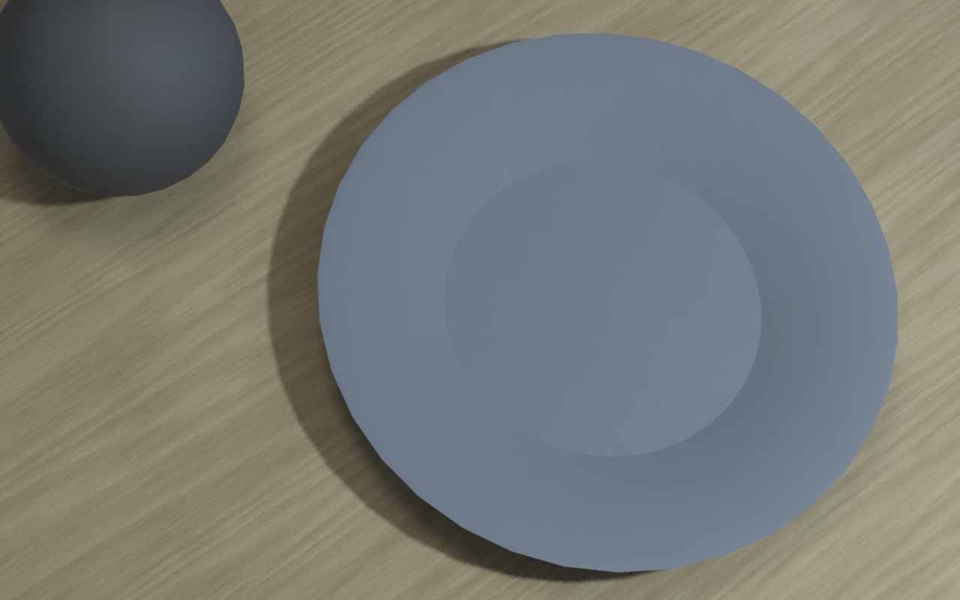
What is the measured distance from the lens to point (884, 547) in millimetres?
447

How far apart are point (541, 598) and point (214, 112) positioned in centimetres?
15.2

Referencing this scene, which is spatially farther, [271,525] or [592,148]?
[592,148]

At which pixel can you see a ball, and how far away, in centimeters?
(118, 89), 41.6 centimeters

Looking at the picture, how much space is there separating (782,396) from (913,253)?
0.065 metres

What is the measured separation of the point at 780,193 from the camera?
47.2cm

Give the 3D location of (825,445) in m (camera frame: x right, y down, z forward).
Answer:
(0.091, 0.038, 0.440)

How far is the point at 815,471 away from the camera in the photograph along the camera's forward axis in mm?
436

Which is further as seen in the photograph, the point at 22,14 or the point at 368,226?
the point at 368,226

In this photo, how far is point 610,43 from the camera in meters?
0.481

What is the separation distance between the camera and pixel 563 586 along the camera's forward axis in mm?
436

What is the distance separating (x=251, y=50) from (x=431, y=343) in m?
0.108

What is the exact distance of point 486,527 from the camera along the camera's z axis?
42.3 cm

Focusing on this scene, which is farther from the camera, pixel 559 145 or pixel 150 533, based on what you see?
pixel 559 145

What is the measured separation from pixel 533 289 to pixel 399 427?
0.194 feet

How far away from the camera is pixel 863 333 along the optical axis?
0.453 meters

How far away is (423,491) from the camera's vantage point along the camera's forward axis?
425mm

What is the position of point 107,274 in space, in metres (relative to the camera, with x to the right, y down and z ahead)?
(-0.102, -0.007, 0.461)
